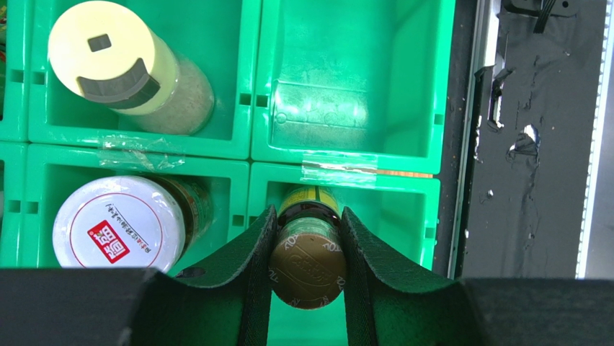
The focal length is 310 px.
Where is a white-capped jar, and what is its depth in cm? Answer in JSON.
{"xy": [116, 65], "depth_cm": 14.4}
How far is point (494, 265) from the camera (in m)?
0.291
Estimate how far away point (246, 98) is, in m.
0.182
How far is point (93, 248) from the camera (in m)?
0.155
